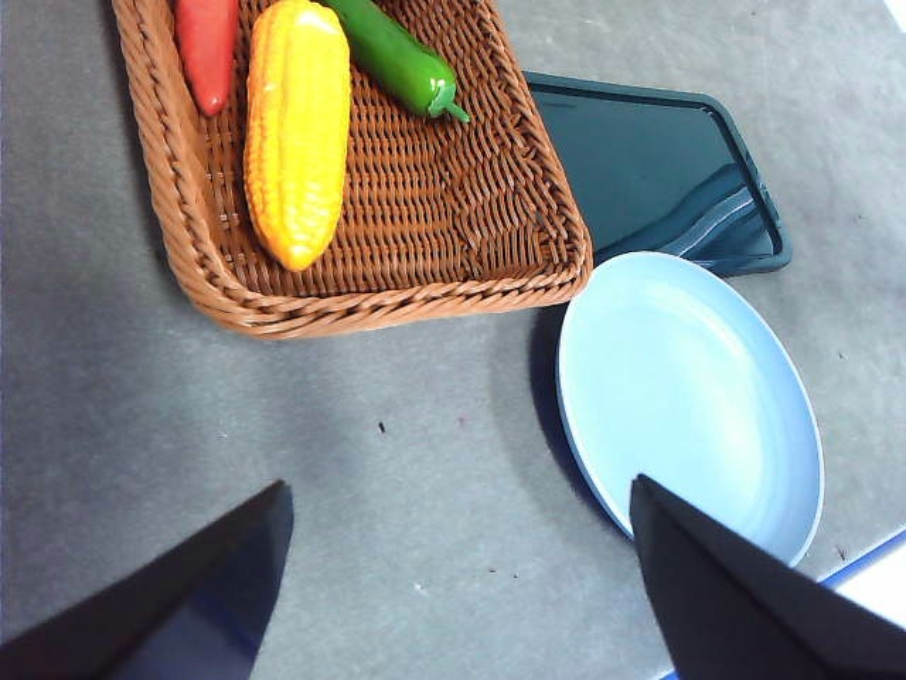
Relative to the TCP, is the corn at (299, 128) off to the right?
No.
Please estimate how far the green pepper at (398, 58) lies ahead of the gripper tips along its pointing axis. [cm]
27.2 cm.
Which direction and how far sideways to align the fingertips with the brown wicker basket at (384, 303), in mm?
33 mm left.
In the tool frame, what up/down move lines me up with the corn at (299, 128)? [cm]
5.9 cm up.
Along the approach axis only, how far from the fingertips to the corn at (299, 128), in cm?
18.9 cm.
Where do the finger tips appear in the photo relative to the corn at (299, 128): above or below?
Below.
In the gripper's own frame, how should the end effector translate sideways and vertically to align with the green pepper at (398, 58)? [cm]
3.6 cm left, then 9.2 cm up.
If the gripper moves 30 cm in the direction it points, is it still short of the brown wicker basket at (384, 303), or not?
No.
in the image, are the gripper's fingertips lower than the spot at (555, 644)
No.
